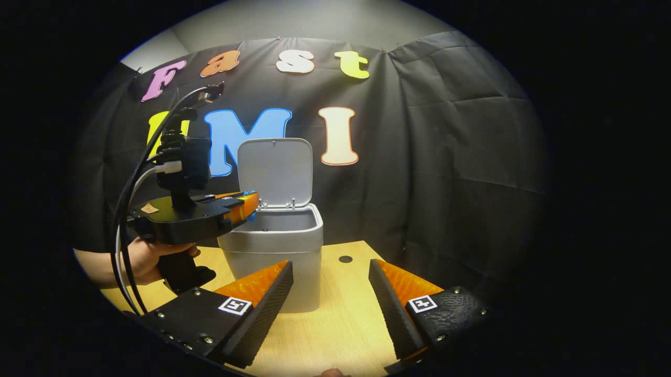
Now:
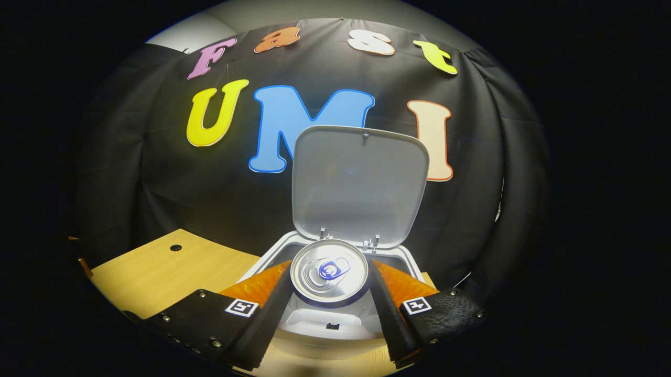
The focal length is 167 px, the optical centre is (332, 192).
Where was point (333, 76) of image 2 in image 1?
[262, 97]
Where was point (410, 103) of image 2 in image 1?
[320, 111]
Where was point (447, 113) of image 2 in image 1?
[352, 113]
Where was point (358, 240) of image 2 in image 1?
[282, 203]
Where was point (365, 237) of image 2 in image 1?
[286, 200]
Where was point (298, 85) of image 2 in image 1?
[236, 108]
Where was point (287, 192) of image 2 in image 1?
[235, 189]
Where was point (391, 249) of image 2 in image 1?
[304, 206]
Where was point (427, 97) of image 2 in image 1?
[337, 102]
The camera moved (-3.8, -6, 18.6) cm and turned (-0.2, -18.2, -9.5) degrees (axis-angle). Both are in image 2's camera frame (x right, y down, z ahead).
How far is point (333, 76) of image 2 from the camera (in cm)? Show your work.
Same point in image 1: (262, 97)
Lens distortion: too large to triangulate
Depth by eye ~ 39.8 cm
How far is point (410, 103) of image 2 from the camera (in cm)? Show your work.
Same point in image 1: (320, 111)
Lens distortion: too large to triangulate
Depth by eye ~ 40.4 cm
